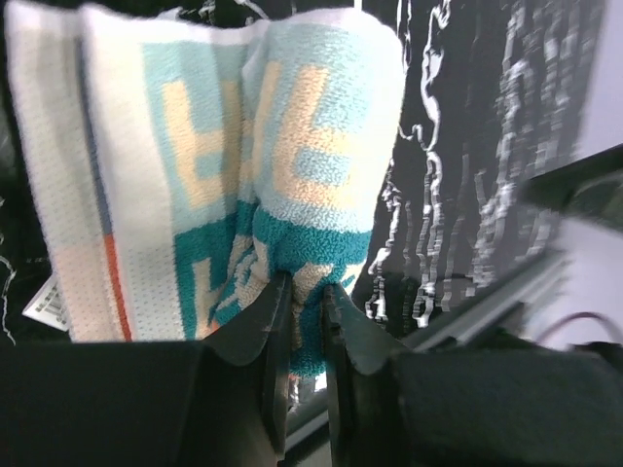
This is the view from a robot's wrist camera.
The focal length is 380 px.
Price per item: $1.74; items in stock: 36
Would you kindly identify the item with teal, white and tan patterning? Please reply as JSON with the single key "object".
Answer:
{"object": "folded cloth"}
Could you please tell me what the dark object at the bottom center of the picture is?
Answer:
It is a dark two-fingered gripper.
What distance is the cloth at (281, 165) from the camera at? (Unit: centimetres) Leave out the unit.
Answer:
12.5
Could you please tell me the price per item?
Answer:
The price per item is $1.74.
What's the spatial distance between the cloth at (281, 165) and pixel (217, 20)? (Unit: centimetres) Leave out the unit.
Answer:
6.7
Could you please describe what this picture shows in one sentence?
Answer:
A dark gripper is pinching a folded, patterned cloth on a black surface with white marble-like veins, with another piece of fabric lying to its left.
